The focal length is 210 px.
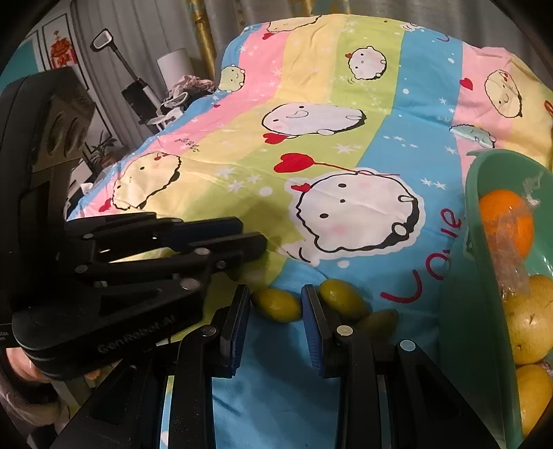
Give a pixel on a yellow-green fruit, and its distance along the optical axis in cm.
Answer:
[277,306], 11.2 cm

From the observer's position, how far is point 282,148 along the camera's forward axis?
0.798 ft

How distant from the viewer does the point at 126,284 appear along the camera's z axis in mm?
71

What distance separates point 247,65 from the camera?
393 mm

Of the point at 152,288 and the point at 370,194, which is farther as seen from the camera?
the point at 370,194

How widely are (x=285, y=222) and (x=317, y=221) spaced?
0.03 m

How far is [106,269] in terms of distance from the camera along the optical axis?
0.221 feet

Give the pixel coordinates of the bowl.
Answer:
(484, 241)

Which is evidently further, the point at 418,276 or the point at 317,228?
the point at 317,228

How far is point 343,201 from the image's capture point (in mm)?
171

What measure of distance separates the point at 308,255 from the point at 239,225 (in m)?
0.05

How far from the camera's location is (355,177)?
18.7 cm

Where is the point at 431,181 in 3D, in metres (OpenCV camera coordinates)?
(0.156, -0.054, 0.165)

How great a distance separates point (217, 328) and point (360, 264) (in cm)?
9.8

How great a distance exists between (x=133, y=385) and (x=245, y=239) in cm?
9.7

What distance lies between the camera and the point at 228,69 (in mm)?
416

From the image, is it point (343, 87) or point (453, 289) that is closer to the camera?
point (453, 289)

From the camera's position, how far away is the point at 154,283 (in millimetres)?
72

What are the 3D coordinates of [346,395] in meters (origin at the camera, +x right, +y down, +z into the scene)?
(0.021, 0.047, 0.047)
